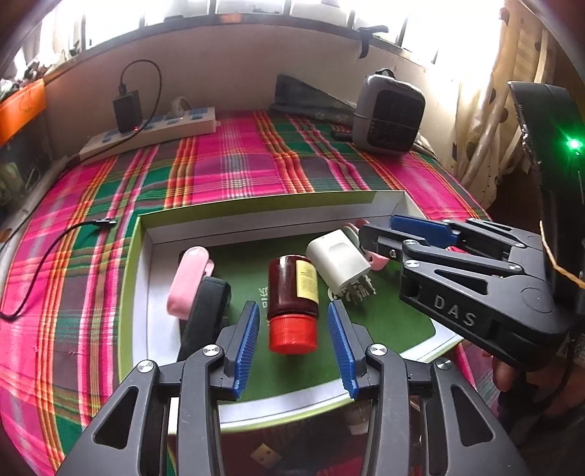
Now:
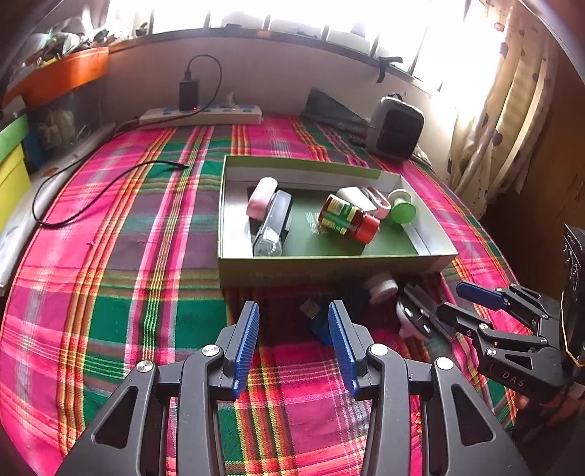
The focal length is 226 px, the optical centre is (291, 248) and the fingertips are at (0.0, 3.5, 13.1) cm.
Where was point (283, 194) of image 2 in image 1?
[213, 281]
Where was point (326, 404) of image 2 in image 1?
out of view
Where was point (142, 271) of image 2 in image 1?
[81, 394]
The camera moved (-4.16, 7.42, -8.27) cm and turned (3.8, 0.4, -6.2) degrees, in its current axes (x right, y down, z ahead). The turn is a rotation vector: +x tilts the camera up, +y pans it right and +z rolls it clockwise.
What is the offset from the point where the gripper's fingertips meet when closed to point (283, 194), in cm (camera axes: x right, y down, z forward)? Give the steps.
Match in image 1: (213, 281)
Lens distortion: small
Without the rotation = (213, 281) rotated by (-3.8, -0.4, 6.2) degrees = (206, 288)
Parallax in y = 288 - 194 = 94 px
Pixels from centre = 288 - 248 = 40 px
Depth = (focal length * move down - pixels from centre * move ahead) / parallax = (226 * 7.42 - 40 * (-8.27)) / 94 = (1676.92 - (-330.8)) / 94 = 2007.72 / 94 = 21.4 cm
Right of the camera ~ -0.8 cm
Down from the camera ~ -5.3 cm
From the fingertips = (right, down, depth) - fingertips = (-0.8, -5.3, 21.4) - (0.0, 3.5, 13.1) = (-0.8, -8.8, 8.3) cm
Would closing now pinch that exact spot? no
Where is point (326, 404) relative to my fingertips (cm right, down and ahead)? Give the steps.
Match in image 1: out of view, so can't triangulate
Depth ~ 12.1 cm
Right of the camera ~ 2.3 cm
Down from the camera ~ 10.1 cm
From the fingertips = (right, down, depth) - fingertips = (2.3, 10.1, 12.1) - (0.0, 3.5, 13.1) = (2.3, 6.6, -1.0) cm
Would closing now pinch that exact spot? no
